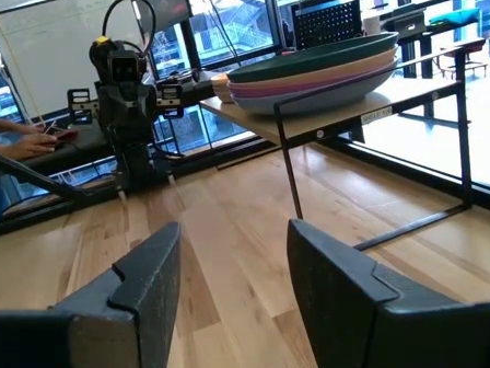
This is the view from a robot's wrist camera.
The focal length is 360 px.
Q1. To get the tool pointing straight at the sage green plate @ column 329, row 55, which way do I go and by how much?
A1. 11.0 centimeters to the right and 4.4 centimeters up

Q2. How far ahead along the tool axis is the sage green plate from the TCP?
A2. 25.5 centimeters

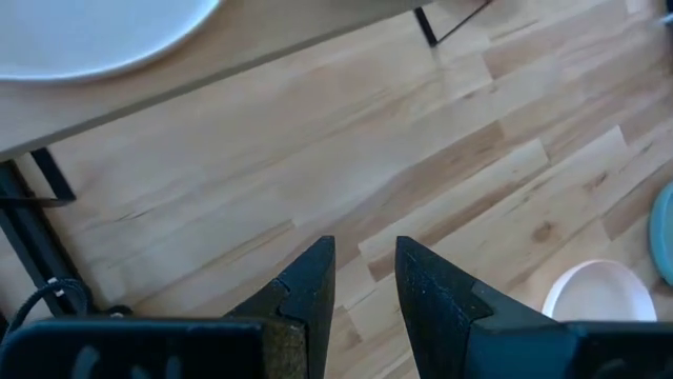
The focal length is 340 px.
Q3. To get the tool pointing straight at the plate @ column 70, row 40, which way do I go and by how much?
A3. 13.5 centimeters to the left and 6.8 centimeters up

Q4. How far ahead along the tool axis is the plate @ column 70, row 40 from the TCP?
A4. 7.4 centimeters

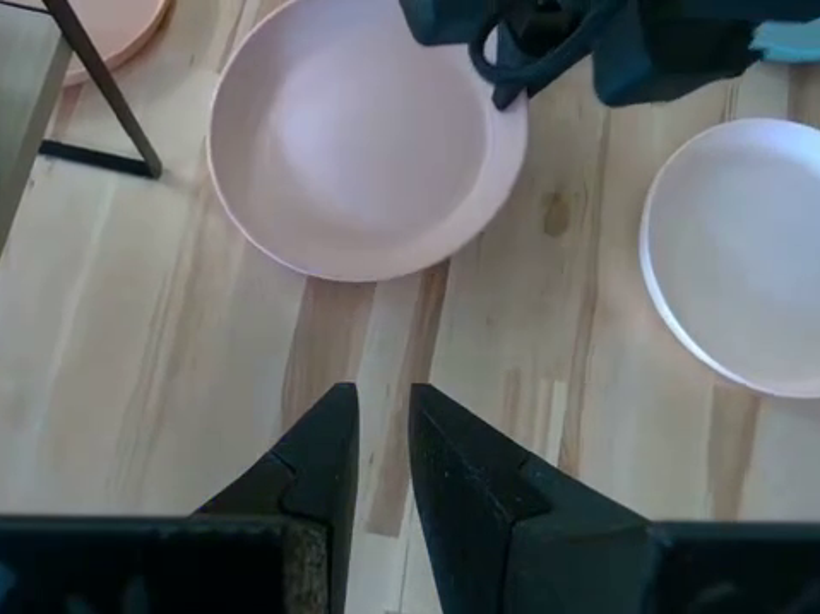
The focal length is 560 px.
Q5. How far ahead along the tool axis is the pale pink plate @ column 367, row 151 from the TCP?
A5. 28.0 centimeters

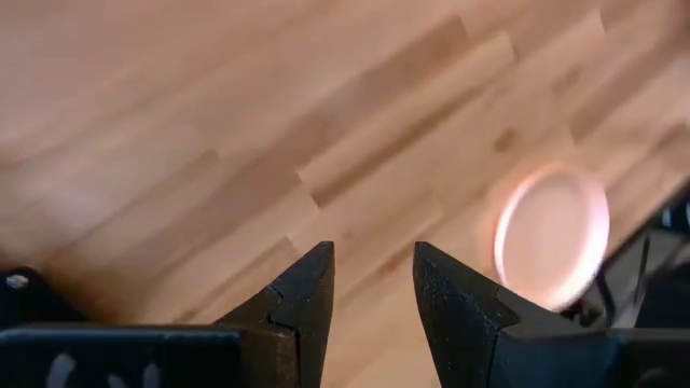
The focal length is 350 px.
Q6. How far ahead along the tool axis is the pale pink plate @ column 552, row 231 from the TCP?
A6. 31.5 centimeters

